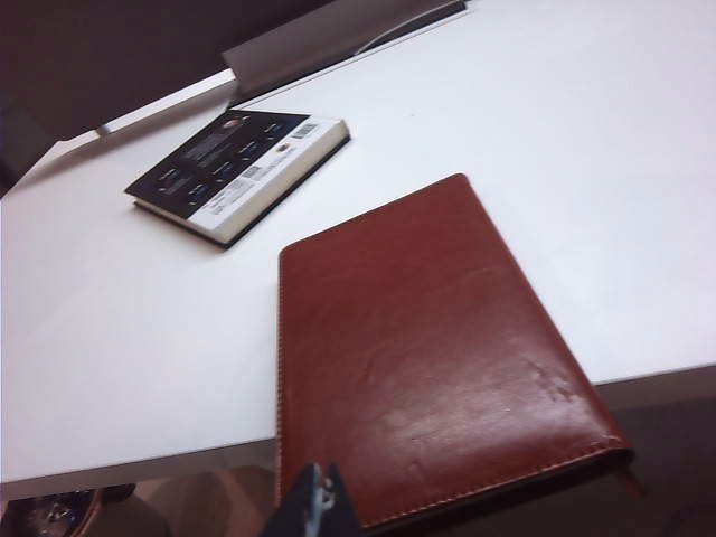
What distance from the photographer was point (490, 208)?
13.80 inches

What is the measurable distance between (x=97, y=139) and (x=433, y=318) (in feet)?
3.03

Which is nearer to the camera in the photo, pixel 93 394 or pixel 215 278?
pixel 93 394

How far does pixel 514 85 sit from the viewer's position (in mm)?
459

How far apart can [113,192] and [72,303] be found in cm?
24.3

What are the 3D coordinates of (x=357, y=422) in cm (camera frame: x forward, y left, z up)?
(24.3, 0.3, -7.4)

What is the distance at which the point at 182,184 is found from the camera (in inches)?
21.80

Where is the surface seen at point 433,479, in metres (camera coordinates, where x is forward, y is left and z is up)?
(0.209, -0.028, -0.087)

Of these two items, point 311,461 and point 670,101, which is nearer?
point 311,461

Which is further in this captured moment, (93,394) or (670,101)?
(93,394)

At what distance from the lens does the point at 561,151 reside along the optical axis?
0.36 metres

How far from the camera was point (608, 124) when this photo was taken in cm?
36.3

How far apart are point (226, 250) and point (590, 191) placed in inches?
11.97

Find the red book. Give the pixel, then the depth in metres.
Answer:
(431, 358), 0.252 metres

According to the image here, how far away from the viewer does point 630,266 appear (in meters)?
0.27

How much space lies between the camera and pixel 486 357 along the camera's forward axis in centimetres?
24.0

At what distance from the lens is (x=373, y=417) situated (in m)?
0.24

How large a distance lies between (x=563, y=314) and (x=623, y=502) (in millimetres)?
784
